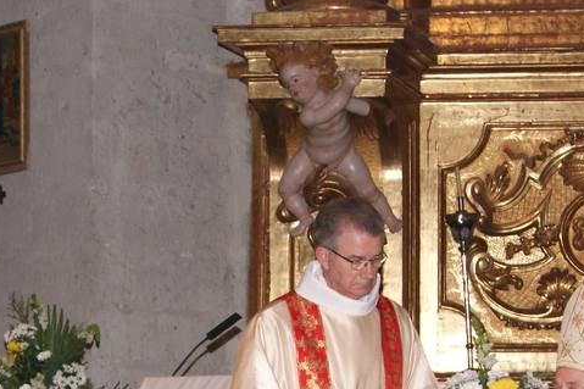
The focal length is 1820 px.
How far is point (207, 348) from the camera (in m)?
7.668
